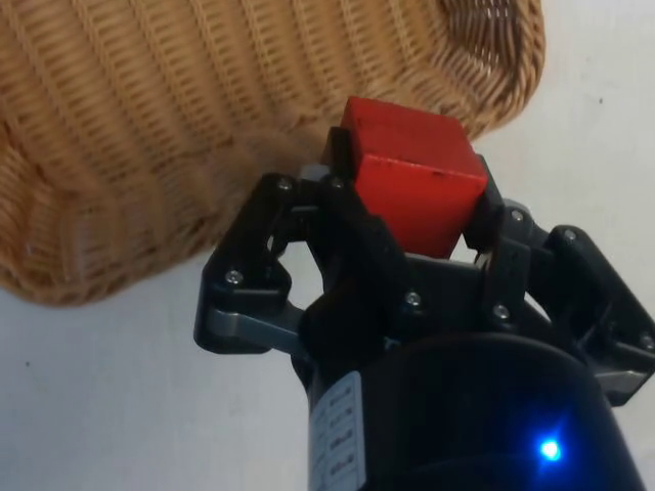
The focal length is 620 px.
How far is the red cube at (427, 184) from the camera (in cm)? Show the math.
Real size ≈ 4.2 cm
Edges: (356, 168), (479, 196)
Apparent size = sqrt((479 - 356)^2 + (196 - 168)^2) = 126 px
Depth = focal length * real size / apparent size = 620 * 4.2 / 126 = 20.7 cm
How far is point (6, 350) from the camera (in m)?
0.379
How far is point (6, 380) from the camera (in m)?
0.388
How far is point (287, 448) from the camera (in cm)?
47.7
